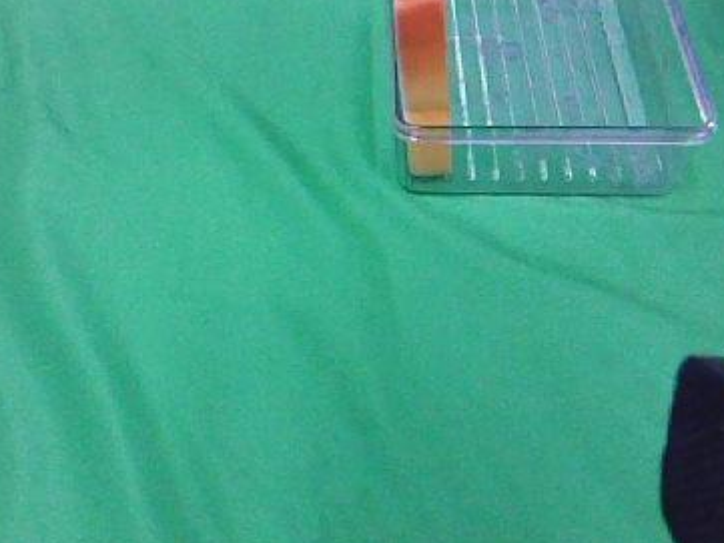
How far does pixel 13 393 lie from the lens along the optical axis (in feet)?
1.29

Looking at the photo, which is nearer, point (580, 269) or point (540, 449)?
point (540, 449)

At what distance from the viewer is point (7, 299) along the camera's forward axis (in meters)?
0.42

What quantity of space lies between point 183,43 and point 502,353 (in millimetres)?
235

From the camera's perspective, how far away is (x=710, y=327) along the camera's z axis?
427 mm

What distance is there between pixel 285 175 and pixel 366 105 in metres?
0.06

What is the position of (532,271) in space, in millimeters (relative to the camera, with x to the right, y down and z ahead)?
(73, -1, 438)

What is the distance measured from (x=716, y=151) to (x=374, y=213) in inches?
6.53

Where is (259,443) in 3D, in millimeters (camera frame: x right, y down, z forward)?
(-40, 66, 387)

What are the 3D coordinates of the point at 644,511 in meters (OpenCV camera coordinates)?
(0.101, 0.086, 0.382)

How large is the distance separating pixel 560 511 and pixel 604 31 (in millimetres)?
263

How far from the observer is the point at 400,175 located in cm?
46.1

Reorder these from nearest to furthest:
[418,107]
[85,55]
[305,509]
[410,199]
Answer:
[305,509] < [418,107] < [410,199] < [85,55]

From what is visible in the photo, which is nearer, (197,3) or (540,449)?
(540,449)

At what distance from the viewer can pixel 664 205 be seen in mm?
461

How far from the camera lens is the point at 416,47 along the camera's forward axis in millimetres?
401

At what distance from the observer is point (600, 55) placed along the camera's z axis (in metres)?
0.52

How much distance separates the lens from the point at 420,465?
15.20 inches

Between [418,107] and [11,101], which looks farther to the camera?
[11,101]

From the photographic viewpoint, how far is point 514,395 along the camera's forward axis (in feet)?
1.33

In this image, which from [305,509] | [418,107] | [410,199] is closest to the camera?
[305,509]

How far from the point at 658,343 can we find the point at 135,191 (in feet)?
0.77

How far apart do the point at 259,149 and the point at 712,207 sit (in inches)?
8.16
